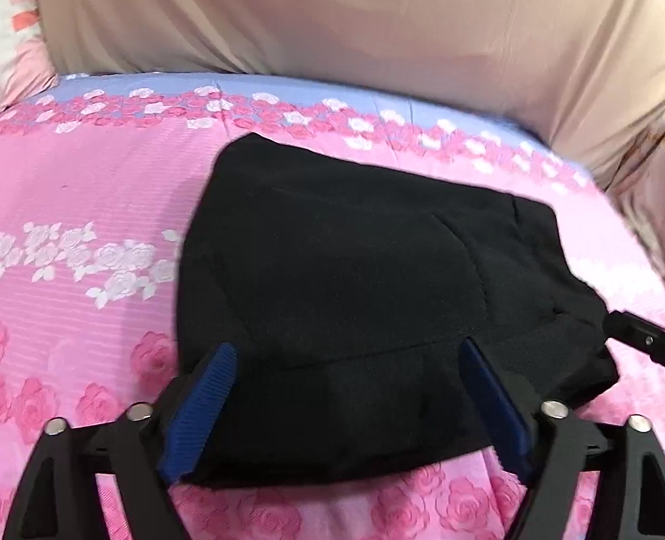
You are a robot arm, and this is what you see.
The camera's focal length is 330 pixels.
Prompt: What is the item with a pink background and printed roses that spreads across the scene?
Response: A floral bedsheet

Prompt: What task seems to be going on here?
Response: The gripper seems to be folding or handling a black garment on a bed.

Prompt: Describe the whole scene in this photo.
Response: A black piece of fabric, seemingly a folded garment, lies on a pink bedsheet patterned with roses. Two black gripper fingers with blue pads reach in from the bottom of the view. Behind the bed is a beige surface, with part of a pillow or cushion at the upper left.

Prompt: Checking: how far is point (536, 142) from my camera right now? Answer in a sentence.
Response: It's 59.3 centimetres away.

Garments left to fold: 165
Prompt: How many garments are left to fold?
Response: 165 garments

